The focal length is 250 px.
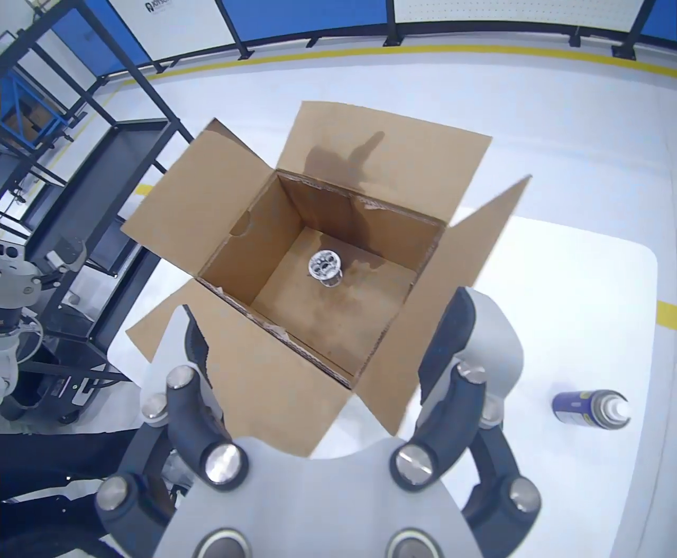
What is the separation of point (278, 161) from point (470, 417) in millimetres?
456

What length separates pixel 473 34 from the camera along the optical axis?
1689 mm

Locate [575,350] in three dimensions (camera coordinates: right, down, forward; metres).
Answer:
(0.362, 0.109, 0.351)

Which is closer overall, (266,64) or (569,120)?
(569,120)

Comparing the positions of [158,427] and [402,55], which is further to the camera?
[402,55]

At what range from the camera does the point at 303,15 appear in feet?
6.124

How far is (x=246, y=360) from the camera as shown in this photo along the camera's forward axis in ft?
1.005

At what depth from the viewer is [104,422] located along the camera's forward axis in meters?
1.273

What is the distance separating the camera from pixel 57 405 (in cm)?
115.6

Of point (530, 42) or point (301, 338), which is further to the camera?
point (530, 42)

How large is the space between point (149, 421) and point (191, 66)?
374.7cm

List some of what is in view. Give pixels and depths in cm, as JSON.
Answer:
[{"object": "blue can", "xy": [590, 407], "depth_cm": 26.3}]

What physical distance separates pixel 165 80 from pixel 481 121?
3245 millimetres

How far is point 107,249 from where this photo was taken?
1461 millimetres

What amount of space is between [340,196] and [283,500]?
384 mm

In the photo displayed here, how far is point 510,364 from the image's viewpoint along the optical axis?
77 mm

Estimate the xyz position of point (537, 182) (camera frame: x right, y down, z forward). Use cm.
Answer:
(98.7, -44.7, 114.6)

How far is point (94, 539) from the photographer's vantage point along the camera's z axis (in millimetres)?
641
